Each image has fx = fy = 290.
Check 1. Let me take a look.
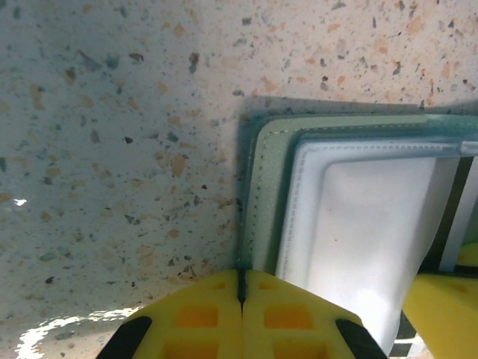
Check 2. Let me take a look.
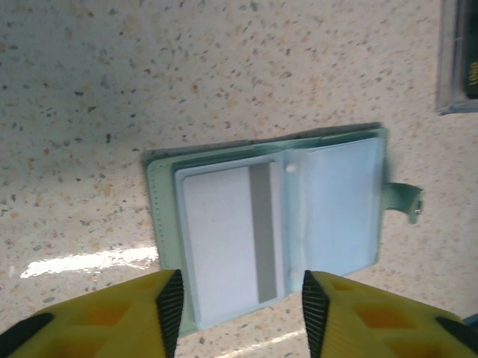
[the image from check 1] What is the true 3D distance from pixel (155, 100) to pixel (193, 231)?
about 37 mm
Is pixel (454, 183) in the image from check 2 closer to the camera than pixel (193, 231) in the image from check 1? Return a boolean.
false
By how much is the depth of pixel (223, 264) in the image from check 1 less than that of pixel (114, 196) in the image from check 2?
49 mm
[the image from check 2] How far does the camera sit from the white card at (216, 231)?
about 155 mm
